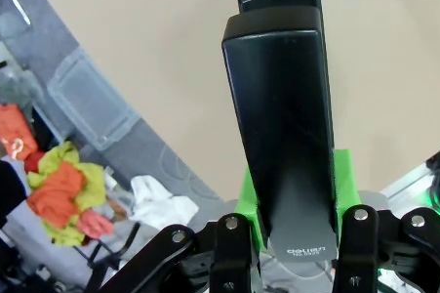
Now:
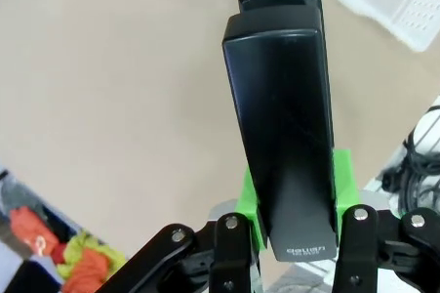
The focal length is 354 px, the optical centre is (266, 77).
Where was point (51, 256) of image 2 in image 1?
[24, 161]
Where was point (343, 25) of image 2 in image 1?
out of view
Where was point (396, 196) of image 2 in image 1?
[432, 176]
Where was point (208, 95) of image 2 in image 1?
[351, 23]
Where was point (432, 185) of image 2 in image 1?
out of view
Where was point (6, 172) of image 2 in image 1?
[4, 63]
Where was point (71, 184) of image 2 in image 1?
[161, 75]
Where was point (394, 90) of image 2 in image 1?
out of view
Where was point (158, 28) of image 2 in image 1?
out of view
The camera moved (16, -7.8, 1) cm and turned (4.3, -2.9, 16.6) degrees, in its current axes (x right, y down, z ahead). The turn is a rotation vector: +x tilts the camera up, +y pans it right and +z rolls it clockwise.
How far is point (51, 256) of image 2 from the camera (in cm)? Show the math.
In image 1: (24, 161)
Lens distortion: too large to triangulate
Estimated depth ≈ 129.9 cm
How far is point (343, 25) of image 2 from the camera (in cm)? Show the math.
In image 1: out of view, so can't triangulate
Estimated depth ≈ 36.2 cm
